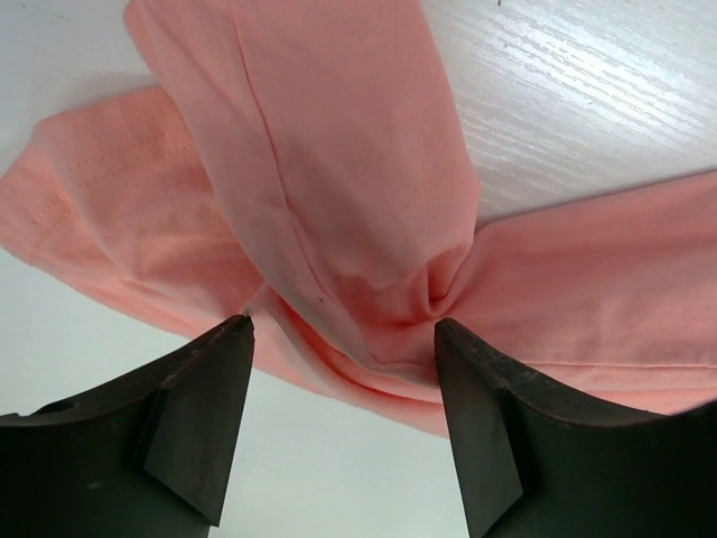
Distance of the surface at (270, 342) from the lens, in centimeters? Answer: 17.1 centimeters.
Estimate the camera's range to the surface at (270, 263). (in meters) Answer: 0.155 meters.
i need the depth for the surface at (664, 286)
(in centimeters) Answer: 18.0 centimeters.
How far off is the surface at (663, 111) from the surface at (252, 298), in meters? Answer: 0.170 meters.
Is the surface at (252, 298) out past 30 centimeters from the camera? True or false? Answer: False.
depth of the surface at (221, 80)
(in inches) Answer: 5.7 inches.
